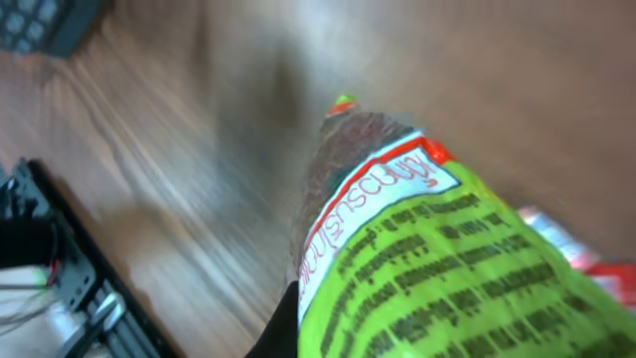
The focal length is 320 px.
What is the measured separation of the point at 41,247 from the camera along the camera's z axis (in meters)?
0.373

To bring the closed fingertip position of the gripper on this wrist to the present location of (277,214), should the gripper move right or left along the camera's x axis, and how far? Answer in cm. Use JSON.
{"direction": "left", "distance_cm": 3.7}

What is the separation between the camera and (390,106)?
298mm

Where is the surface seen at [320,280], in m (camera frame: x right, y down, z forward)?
(0.001, 0.021, 0.067)

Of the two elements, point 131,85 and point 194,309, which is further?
point 131,85

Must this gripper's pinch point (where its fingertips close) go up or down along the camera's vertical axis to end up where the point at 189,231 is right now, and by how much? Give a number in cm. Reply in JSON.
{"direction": "down", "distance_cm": 2.5}

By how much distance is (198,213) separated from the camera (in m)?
0.362

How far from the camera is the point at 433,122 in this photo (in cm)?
28.3

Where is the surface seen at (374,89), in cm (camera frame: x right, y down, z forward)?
(5.6, -8.5, 30.5)

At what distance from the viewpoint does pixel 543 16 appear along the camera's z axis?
0.261m

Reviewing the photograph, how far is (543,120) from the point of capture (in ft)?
0.832

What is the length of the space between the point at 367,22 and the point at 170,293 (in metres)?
0.361

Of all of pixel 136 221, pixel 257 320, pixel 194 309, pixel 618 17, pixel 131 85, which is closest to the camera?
pixel 618 17

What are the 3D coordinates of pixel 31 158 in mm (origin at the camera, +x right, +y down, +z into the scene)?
(-429, -30, 482)

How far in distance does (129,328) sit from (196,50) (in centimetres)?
33.3

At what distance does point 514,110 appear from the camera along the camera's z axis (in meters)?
0.262

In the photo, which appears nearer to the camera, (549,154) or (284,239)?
(549,154)

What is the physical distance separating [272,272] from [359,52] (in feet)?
0.769

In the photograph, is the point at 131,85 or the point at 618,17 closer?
the point at 618,17

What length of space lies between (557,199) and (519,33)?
140 millimetres

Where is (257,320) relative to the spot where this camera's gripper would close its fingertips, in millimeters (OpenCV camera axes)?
(-57, 108, 229)

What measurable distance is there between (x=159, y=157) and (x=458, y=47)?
0.346 m

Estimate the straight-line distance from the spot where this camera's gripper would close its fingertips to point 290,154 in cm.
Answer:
24.2

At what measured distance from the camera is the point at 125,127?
0.417 m

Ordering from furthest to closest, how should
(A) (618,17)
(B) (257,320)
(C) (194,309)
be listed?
1. (C) (194,309)
2. (B) (257,320)
3. (A) (618,17)

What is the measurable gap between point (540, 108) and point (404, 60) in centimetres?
11.9

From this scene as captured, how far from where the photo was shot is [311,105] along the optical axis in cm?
32.6
